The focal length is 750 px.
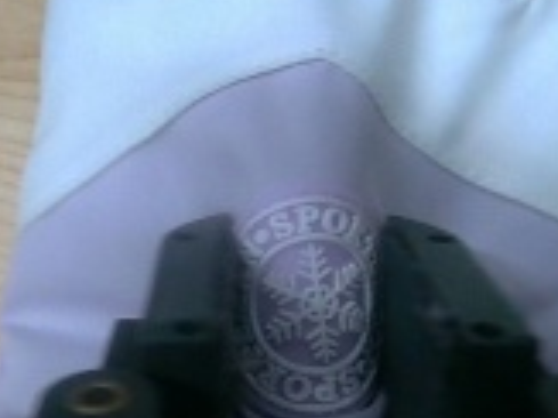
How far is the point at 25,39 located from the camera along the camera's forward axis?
0.572 feet

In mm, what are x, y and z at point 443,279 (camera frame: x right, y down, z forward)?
(18, 8, 83)

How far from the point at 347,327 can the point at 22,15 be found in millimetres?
128

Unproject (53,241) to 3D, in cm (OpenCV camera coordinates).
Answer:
(-3.0, 0.4, 9.7)

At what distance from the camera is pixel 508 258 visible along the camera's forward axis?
0.100 meters

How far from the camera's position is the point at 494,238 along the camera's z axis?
0.102 meters

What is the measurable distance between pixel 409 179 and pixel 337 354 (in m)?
0.030

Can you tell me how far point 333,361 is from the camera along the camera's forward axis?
9.0 centimetres

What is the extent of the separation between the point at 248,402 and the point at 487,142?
0.171 ft

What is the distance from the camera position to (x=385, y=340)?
9.3cm

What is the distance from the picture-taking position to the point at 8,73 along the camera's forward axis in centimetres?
16.9

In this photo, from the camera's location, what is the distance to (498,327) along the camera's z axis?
7.4cm

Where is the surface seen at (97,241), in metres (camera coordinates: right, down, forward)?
(-0.024, 0.004, 0.097)

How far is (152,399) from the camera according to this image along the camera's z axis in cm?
6.8

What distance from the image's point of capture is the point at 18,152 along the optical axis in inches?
6.14
